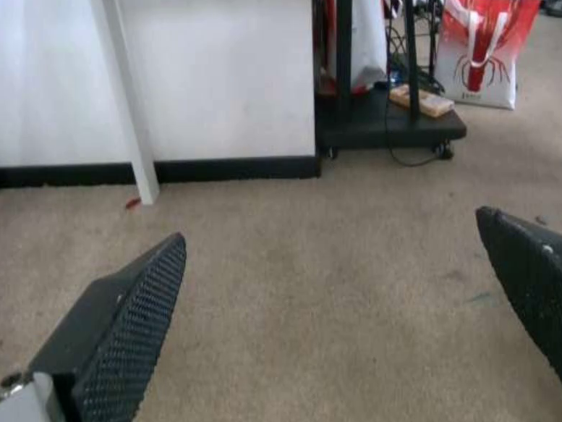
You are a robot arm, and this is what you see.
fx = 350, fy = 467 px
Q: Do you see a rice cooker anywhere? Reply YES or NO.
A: NO.
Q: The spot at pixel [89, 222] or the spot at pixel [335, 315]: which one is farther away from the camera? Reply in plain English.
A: It's the spot at pixel [89, 222].
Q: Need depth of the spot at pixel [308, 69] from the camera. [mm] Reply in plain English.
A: It's about 816 mm away.
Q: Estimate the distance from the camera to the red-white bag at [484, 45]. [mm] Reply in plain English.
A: It's about 1104 mm away.
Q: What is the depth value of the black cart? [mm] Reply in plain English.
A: The black cart sits about 961 mm away.
